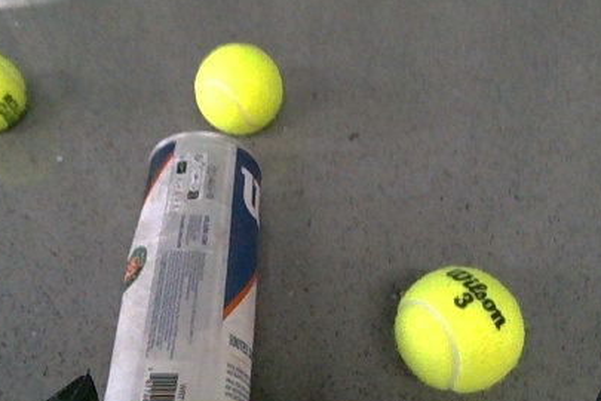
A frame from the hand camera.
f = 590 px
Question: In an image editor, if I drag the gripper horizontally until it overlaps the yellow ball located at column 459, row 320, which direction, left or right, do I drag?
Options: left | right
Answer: right

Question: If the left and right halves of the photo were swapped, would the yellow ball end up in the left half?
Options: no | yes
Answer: yes

